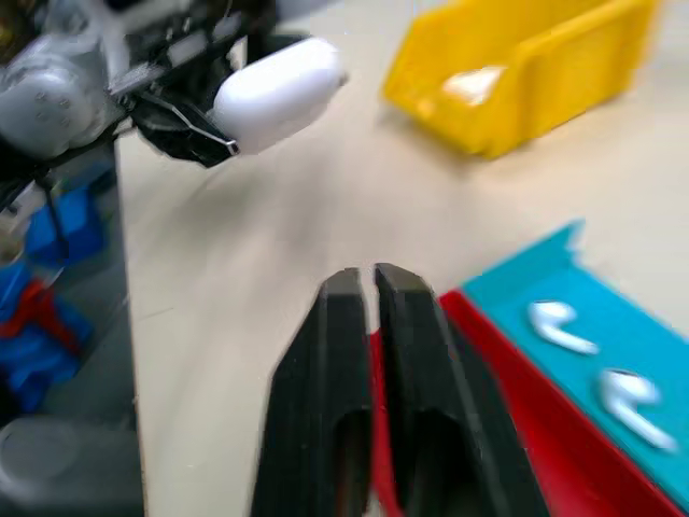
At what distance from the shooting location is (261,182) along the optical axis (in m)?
0.38

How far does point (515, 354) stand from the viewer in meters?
0.18

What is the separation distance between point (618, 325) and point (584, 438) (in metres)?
0.07

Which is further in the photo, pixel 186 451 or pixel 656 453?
pixel 186 451

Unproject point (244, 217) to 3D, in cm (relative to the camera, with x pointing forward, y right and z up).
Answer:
(34.2, -7.6, 3.4)

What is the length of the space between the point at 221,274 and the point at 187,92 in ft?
0.42

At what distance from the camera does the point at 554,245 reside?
0.23m

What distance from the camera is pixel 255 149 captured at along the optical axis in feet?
0.56

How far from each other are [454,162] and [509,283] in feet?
0.47

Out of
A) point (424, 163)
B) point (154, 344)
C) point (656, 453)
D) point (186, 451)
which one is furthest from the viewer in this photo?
point (424, 163)

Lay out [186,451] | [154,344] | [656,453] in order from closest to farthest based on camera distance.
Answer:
1. [656,453]
2. [186,451]
3. [154,344]

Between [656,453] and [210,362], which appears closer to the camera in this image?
[656,453]

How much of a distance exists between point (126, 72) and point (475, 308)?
0.662 ft

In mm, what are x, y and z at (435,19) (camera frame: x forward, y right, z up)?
(353, 80, 200)

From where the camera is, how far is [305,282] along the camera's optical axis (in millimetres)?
275

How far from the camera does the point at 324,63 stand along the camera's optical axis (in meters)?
0.16

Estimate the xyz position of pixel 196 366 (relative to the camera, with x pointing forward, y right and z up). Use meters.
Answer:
(0.247, -0.083, -0.063)

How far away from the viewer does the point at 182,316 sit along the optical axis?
0.28 metres

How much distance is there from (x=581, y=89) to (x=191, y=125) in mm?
291

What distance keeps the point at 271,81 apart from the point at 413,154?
0.709ft

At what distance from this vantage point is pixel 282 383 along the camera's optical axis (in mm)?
66

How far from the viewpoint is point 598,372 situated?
0.18 meters

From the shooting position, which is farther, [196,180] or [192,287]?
[196,180]
